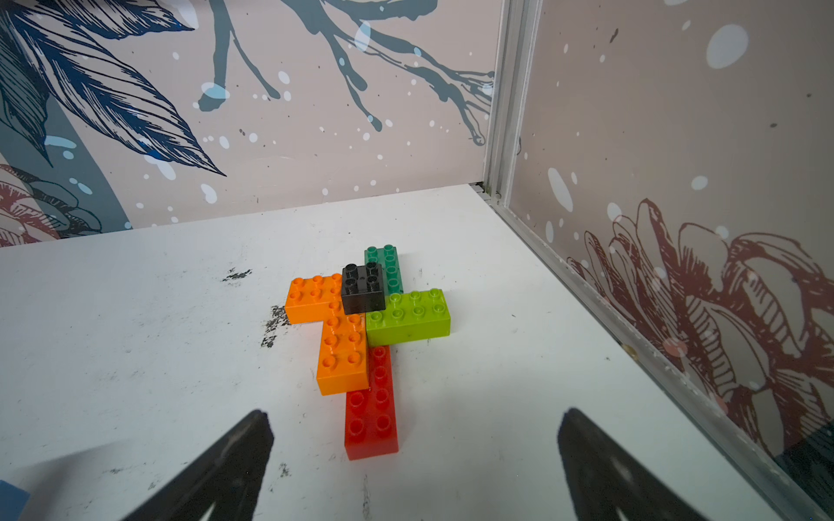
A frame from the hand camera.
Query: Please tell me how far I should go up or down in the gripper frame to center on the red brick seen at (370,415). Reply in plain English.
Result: Move the gripper 8.0 cm down.
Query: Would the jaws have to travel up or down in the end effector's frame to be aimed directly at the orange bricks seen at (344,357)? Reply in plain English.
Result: You'd move down.
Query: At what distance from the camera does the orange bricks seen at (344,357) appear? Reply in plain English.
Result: Depth: 19.7 cm.
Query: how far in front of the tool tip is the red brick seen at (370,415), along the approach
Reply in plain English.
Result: About 6.2 cm along the axis.
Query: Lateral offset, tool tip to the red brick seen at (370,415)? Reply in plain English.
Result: From here, 3.0 cm left.
